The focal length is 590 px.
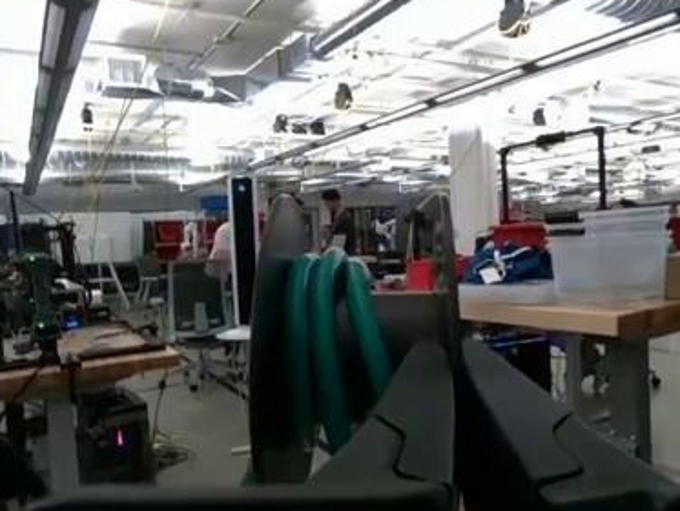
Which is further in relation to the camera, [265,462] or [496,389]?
[265,462]

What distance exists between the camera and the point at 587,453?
0.06m

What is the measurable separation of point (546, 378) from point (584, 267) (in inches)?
90.23

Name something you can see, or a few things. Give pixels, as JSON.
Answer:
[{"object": "small dark disc", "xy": [276, 358]}]

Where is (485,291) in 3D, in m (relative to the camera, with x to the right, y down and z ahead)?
(0.394, 0.096, 1.559)

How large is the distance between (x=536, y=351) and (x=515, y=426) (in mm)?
3624

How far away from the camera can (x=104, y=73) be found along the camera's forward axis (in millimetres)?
5248

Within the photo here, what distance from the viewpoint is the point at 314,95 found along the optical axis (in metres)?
5.87

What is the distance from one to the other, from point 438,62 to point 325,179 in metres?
1.55

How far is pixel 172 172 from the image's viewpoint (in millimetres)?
5668

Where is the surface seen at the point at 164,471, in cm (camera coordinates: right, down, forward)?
(-95.2, 118.5, 328.0)

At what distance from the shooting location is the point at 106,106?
5.48 metres

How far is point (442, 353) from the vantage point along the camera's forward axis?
0.312 ft

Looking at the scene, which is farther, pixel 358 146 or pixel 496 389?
pixel 358 146

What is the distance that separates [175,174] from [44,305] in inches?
130.86

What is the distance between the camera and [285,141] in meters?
5.90

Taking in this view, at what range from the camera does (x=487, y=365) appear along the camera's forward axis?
3.48 inches

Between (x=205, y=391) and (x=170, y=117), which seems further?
(x=170, y=117)
